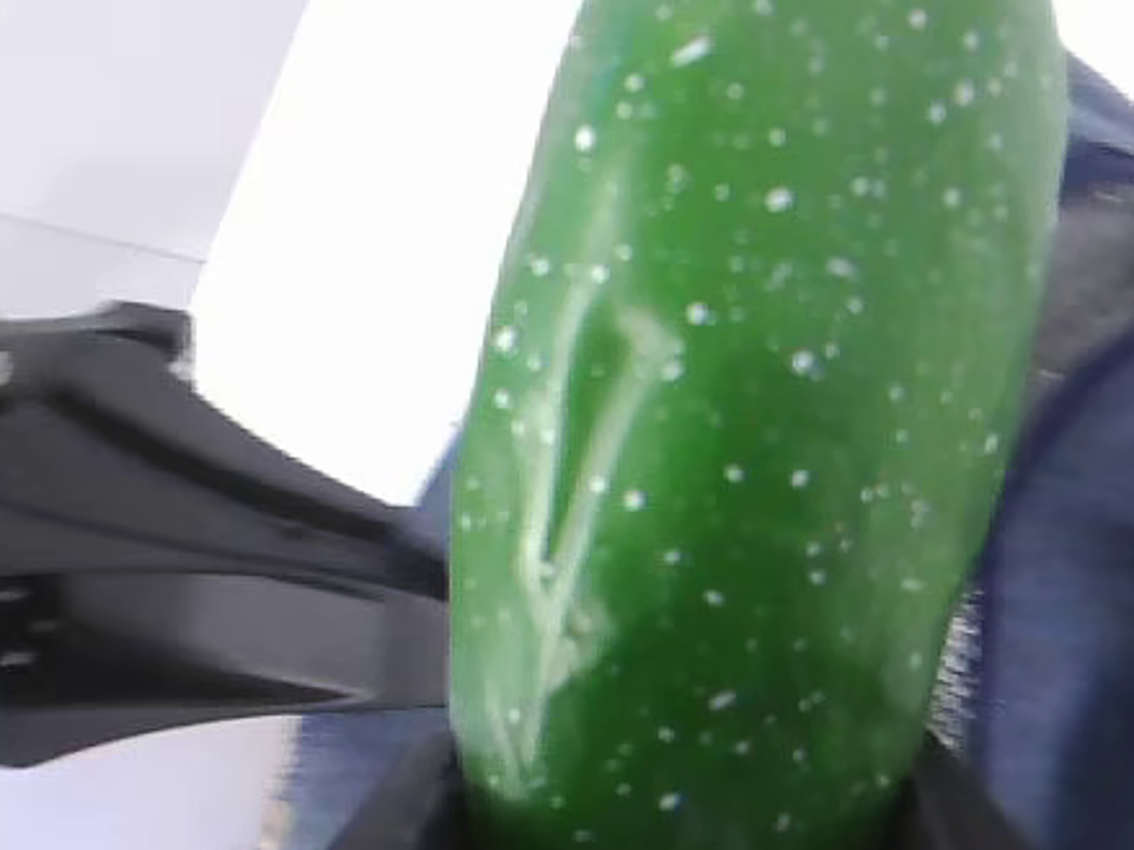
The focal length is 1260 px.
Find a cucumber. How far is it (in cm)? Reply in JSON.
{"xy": [740, 425], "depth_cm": 8.5}
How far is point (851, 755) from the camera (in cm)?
9.5
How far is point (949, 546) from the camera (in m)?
0.095
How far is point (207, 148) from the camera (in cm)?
66.0
